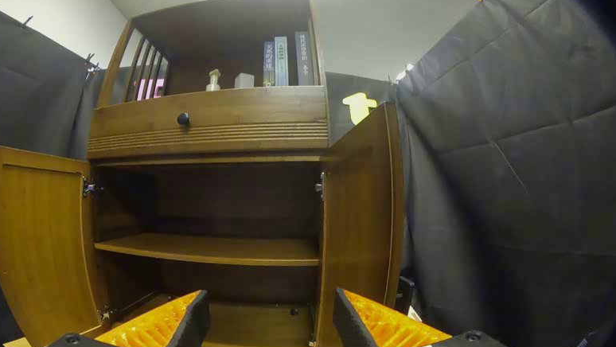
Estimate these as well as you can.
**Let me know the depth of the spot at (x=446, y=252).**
Roughly 93.0 cm

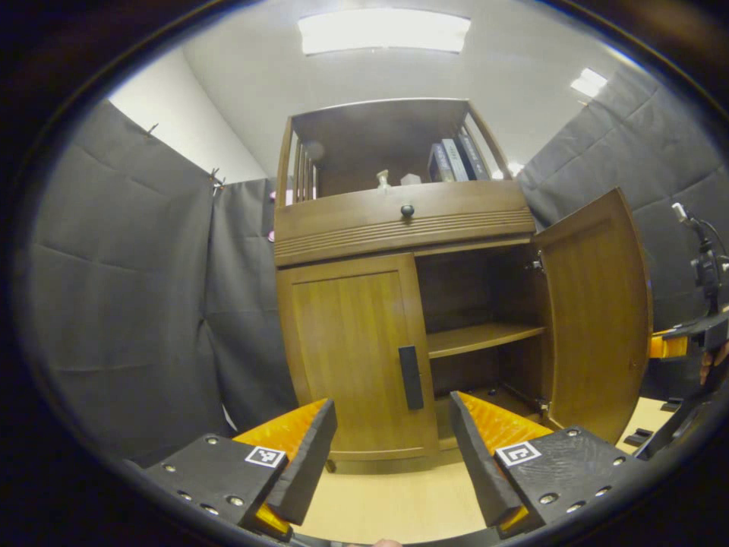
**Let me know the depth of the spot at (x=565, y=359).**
Roughly 35.7 cm

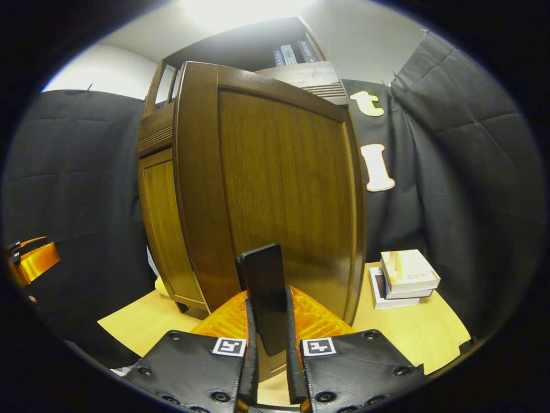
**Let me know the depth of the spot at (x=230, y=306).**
Roughly 10.7 cm

